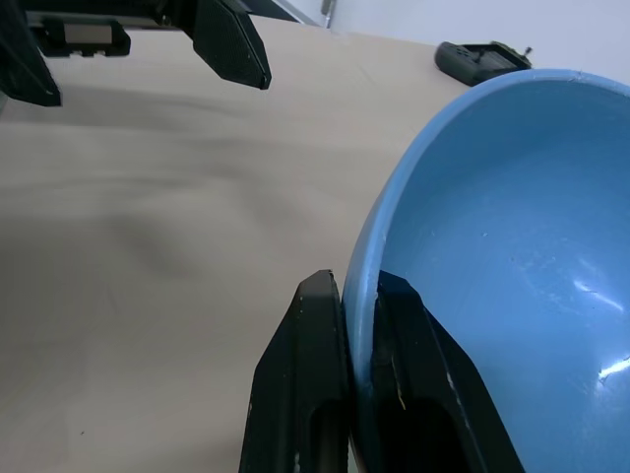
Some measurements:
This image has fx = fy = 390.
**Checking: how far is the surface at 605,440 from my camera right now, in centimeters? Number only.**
13

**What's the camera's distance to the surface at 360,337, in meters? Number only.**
0.07

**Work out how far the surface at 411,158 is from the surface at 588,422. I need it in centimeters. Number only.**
12

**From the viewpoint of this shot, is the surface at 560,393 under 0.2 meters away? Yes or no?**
Yes.

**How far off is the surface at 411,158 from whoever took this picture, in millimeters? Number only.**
74

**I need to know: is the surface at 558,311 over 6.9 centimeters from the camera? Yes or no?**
Yes.

